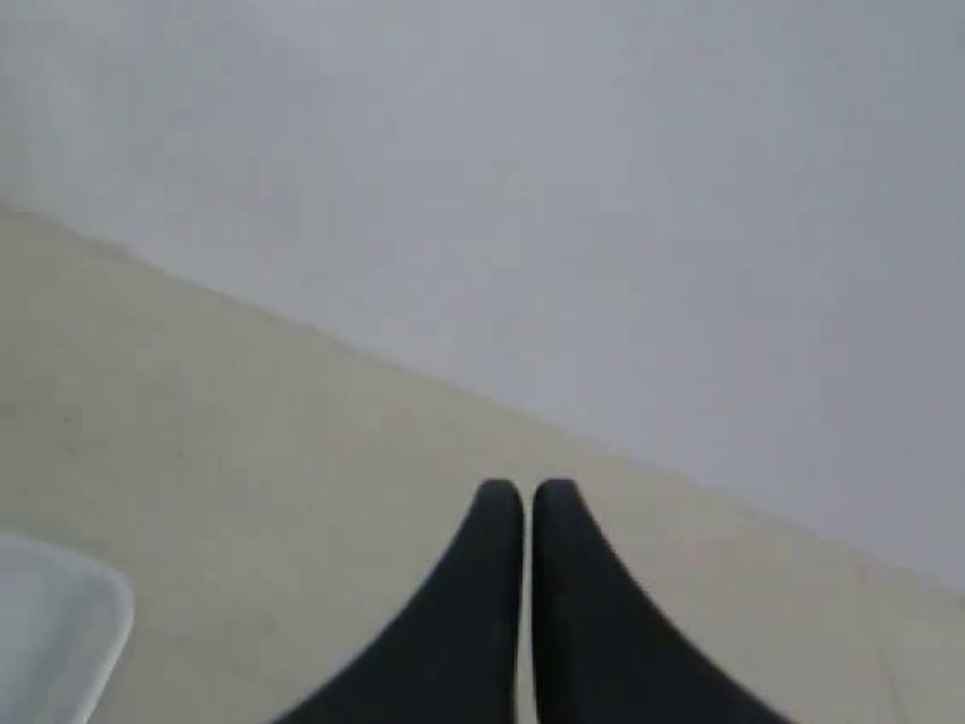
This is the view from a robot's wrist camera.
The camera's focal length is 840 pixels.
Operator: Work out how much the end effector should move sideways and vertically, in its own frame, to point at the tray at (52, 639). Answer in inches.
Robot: left 8.4 inches, then down 7.6 inches
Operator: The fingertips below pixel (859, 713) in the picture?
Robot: no
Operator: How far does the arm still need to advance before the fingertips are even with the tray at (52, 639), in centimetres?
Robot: approximately 20.2 centimetres
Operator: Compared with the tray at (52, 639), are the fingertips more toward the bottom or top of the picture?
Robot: top
